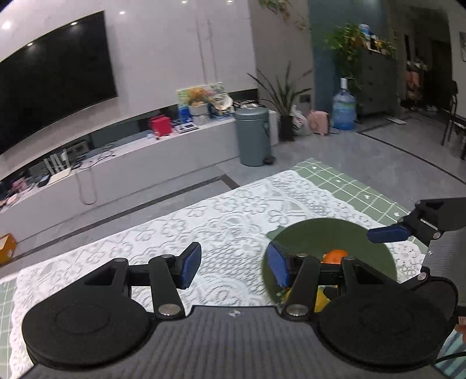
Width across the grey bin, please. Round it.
About 0.2 m across.
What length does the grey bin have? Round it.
It measures roughly 0.4 m.
